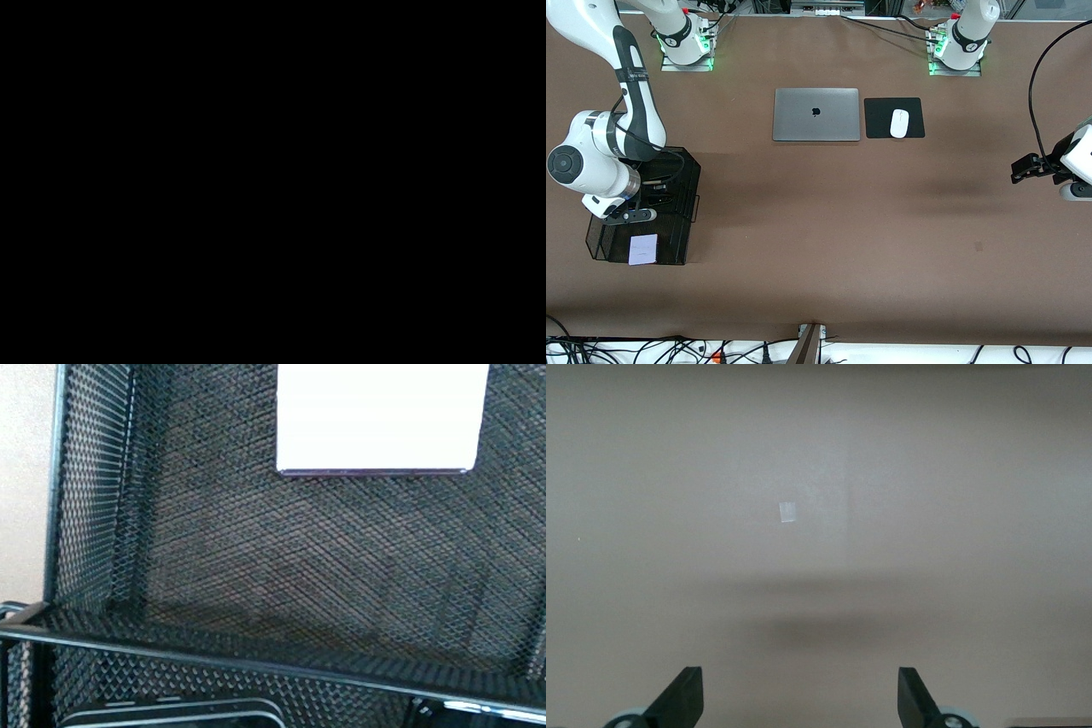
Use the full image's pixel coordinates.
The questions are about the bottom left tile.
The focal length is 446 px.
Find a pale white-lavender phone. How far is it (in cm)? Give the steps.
Position in the image: (381, 396)
Endpoints: (277, 397), (484, 397)
Size in the image = 484 - 277 = 207 px
True size ~ 7.5 cm
Depth = focal length * true size / size in the image = 446 * 7.5 / 207 = 16.2 cm
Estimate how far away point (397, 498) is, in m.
0.249
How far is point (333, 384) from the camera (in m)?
0.161
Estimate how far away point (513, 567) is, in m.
0.255
